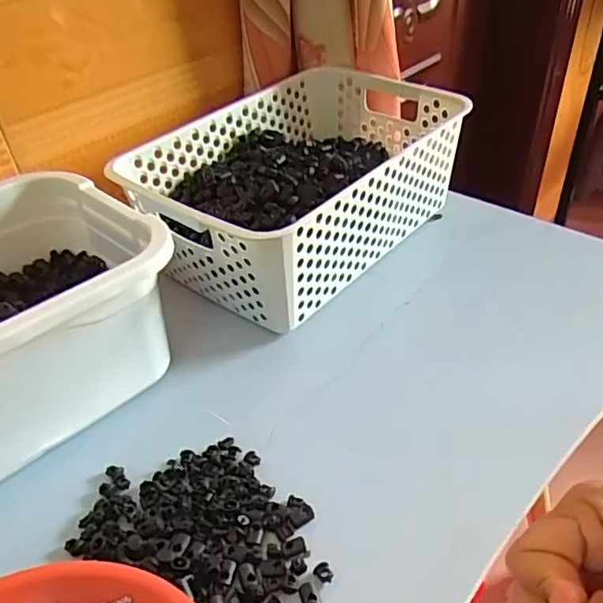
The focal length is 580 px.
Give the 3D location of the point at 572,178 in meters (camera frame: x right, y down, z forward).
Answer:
(0.823, -0.373, 1.724)

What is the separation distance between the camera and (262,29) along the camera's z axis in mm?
610

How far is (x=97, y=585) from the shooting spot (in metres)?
0.313

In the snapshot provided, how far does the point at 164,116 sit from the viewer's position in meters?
0.601

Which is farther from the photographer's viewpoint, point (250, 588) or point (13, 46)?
point (13, 46)

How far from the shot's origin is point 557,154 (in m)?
1.649

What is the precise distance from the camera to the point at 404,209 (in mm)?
554

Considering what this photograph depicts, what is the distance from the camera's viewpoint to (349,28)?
656 mm

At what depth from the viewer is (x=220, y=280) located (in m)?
0.495

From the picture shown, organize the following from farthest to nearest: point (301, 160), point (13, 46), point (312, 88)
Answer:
point (312, 88) → point (301, 160) → point (13, 46)

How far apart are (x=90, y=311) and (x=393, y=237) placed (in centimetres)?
30.1

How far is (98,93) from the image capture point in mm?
544

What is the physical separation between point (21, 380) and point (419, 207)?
388 millimetres

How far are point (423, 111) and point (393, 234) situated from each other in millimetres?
137

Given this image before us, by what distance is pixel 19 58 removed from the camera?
1.573ft

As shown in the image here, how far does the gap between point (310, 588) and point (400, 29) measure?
1051mm

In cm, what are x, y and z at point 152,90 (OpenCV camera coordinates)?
(-14.1, -20.0, 58.3)

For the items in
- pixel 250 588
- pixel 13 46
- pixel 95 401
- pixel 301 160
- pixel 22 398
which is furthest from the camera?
pixel 301 160

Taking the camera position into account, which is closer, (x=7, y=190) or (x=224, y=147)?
(x=7, y=190)

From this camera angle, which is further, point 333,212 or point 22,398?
point 333,212

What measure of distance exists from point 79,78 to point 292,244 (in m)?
0.252

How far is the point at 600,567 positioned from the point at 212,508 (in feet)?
0.753

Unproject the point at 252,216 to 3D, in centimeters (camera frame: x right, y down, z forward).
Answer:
(-4.0, -7.0, 49.4)
